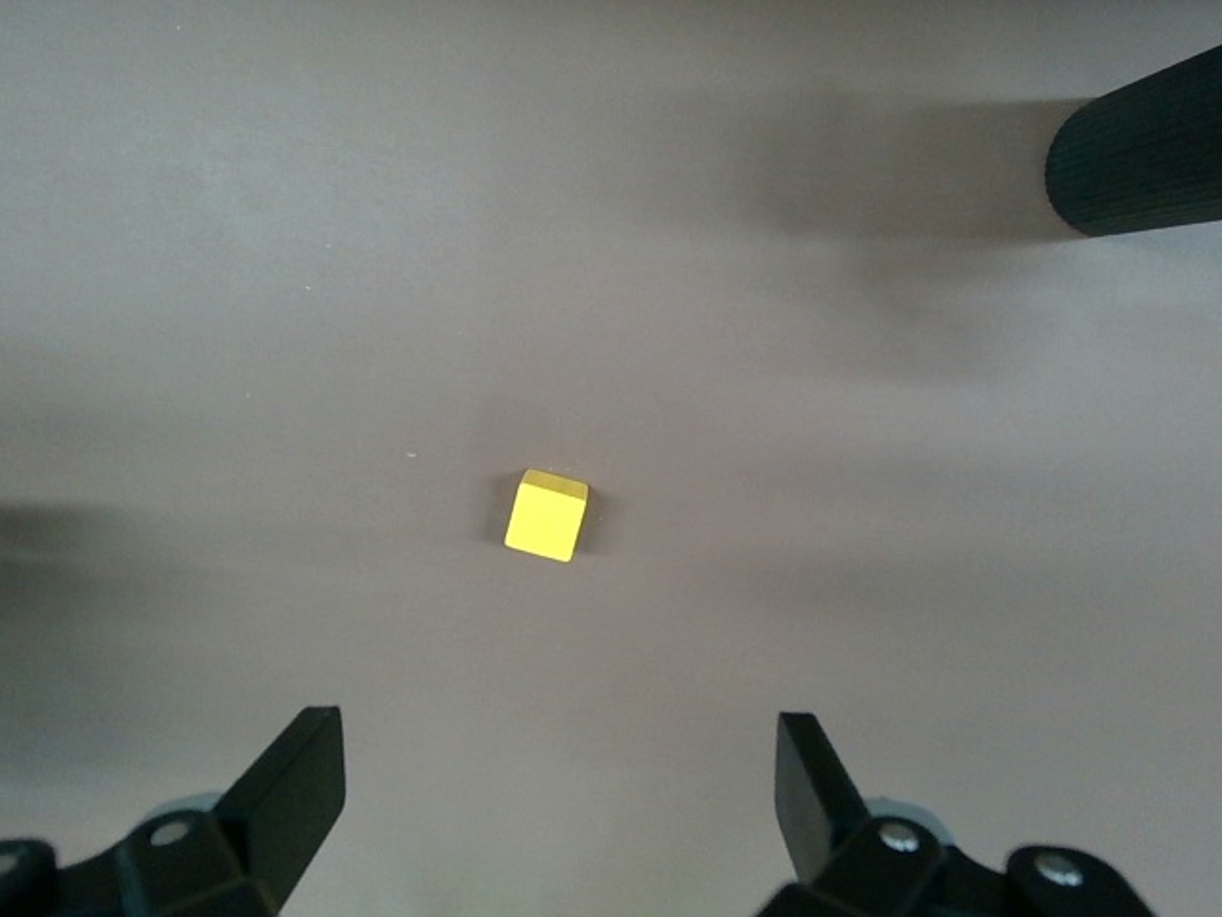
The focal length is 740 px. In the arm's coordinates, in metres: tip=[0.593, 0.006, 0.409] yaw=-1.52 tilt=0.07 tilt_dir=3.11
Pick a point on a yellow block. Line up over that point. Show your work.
Yellow block: pixel (548, 507)
Where the gripper would land: (599, 438)
Offset right in the image ≈ -0.035 m
Offset up in the image ≈ -0.042 m
Image right, in the arm's axes = (cos(yaw), sin(yaw)) = (cos(-1.52), sin(-1.52)) = (0.051, -0.999)
Image up, in the arm's axes = (-sin(yaw), cos(yaw)) = (0.999, 0.051)
Move = offset right × image right + offset up × image up = -0.035 × (0.051, -0.999) + (-0.042) × (0.999, 0.051) = (-0.044, 0.033) m
Goal = tip + move = (0.593, 0.006) + (-0.044, 0.033) = (0.549, 0.039) m
Length of the move = √((-0.044)² + 0.033²) = 0.055 m
Already lined up (within 0.02 m)? 0.055 ≥ 0.02, so no
